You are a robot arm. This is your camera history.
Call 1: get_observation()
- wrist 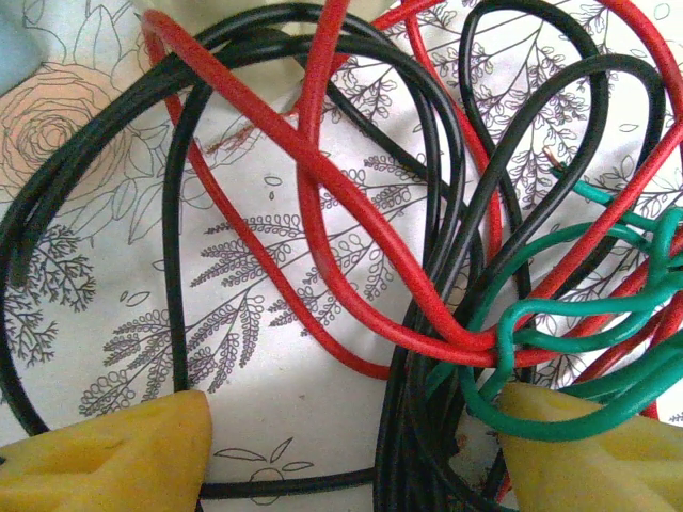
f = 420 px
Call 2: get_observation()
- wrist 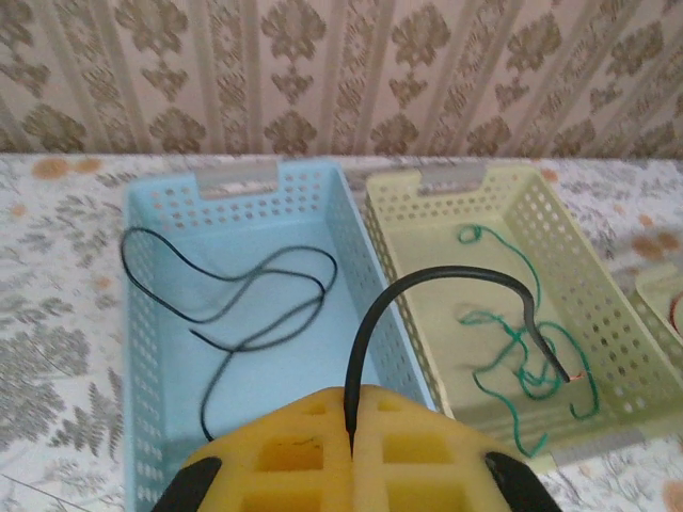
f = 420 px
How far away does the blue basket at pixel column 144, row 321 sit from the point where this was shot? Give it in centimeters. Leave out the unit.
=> 34.7
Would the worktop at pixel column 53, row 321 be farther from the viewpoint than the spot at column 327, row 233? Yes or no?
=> no
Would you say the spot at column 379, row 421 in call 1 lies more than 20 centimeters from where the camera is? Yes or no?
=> no
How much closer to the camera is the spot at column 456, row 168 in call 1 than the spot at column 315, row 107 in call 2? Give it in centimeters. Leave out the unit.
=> 42.8
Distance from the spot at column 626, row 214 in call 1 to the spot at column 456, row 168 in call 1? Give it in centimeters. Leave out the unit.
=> 4.6
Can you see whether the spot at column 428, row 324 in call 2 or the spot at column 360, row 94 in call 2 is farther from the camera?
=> spot at column 360, row 94 in call 2
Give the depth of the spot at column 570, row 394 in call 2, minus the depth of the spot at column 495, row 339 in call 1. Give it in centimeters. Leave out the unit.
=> 32.8
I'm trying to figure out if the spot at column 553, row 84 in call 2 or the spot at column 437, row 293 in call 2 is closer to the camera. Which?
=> spot at column 437, row 293 in call 2
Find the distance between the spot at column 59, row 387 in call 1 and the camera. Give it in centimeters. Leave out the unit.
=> 9.7
